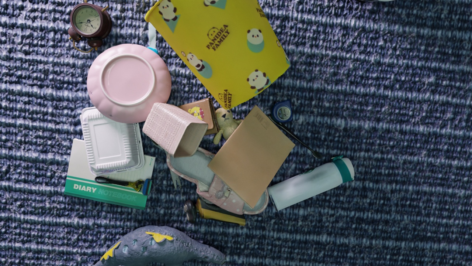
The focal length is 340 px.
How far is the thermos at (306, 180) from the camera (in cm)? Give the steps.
Edges: (271, 198), (352, 165)
Physical size across the line of sight ≈ 22.6 cm
Size in the image = sqrt((352 - 271)^2 + (198 - 165)^2) = 87 px
Depth = focal length * physical size / size in the image = 340 * 22.6 / 87 = 88.3 cm
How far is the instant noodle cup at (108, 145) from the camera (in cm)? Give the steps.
Edges: (94, 107), (105, 173)
Physical size across the line of sight ≈ 16.4 cm
Size in the image = sqrt((105 - 94)^2 + (173 - 107)^2) = 67 px
Depth = focal length * physical size / size in the image = 340 * 16.4 / 67 = 83.2 cm
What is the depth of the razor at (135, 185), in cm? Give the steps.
Edges: (95, 181), (150, 183)
Physical size across the line of sight ≈ 14.1 cm
Size in the image = sqrt((150 - 95)^2 + (183 - 181)^2) = 55 px
Depth = focal length * physical size / size in the image = 340 * 14.1 / 55 = 87.2 cm
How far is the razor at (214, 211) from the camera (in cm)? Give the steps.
Edges: (184, 212), (244, 215)
Physical size across the line of sight ≈ 15.5 cm
Size in the image = sqrt((244 - 184)^2 + (215 - 212)^2) = 60 px
Depth = focal length * physical size / size in the image = 340 * 15.5 / 60 = 87.8 cm
